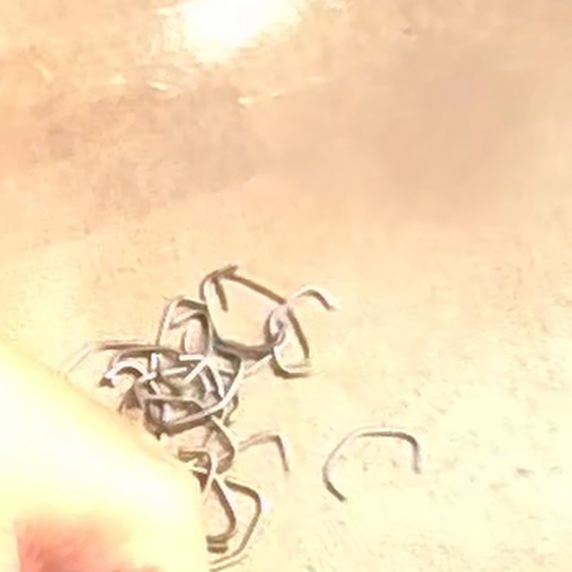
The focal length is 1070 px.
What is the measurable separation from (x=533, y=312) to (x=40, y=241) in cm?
16.1

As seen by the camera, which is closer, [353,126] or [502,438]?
[502,438]

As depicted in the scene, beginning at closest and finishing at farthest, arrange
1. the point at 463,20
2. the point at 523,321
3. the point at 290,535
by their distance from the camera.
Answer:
the point at 290,535, the point at 523,321, the point at 463,20

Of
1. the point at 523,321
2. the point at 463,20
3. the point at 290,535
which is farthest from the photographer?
the point at 463,20

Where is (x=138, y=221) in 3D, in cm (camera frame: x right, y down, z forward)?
(-4.8, -2.1, 34.6)

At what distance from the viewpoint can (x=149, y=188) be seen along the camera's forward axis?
35.1 centimetres

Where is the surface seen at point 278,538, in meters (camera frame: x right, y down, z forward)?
(-0.002, 0.073, 0.314)

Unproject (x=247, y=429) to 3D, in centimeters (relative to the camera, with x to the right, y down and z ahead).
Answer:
(-1.2, 4.3, 32.4)

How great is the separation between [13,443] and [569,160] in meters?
0.236

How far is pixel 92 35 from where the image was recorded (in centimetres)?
37.1

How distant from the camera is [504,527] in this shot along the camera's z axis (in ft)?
1.055

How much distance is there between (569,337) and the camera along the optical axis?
1.139 feet

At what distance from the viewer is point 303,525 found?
1.036ft

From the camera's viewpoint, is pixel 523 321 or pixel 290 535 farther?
pixel 523 321

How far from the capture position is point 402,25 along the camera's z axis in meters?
0.386

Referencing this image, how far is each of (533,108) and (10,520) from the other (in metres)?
0.251

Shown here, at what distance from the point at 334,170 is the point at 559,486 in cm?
12.4

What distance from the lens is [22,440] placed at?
0.210 metres

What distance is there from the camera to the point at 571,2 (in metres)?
0.398

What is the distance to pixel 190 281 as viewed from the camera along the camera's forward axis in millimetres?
340

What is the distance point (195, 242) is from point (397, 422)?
0.086 m
